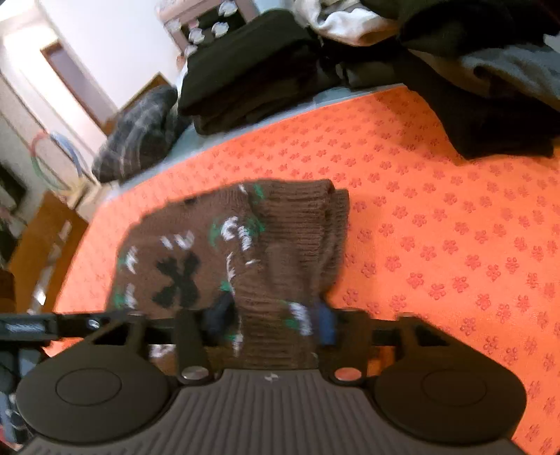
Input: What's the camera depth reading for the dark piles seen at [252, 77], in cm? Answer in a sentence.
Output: The dark piles seen at [252, 77] sit about 30.3 cm away.
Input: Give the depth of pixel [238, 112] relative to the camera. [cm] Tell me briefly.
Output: Somewhere near 35.7 cm.
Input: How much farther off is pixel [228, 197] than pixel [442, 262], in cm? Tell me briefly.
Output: Just about 3.9 cm.
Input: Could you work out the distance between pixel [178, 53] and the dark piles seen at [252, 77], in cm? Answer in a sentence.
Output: I get 81.4 cm.
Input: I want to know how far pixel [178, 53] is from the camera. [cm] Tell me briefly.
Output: Somewhere near 81.4 cm.
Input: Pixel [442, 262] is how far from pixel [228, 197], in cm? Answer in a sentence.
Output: I get 15.7 cm.
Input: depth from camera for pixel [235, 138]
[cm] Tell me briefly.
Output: Close to 36.9 cm.
